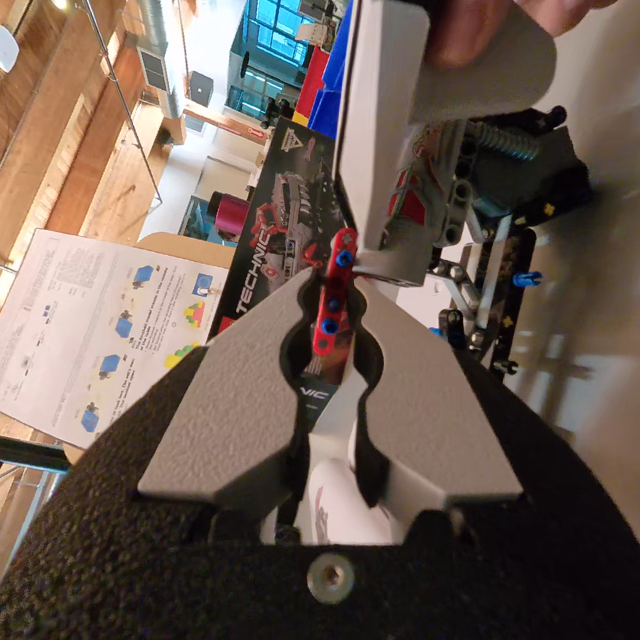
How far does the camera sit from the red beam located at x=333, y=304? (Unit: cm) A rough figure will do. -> It's roughly 14 centimetres from the lens.
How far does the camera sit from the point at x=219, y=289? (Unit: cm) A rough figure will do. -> It's roughly 52 centimetres from the lens.
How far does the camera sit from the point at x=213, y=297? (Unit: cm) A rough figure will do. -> It's roughly 52 centimetres from the lens.
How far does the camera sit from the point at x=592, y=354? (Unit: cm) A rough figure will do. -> It's roughly 13 centimetres from the lens.
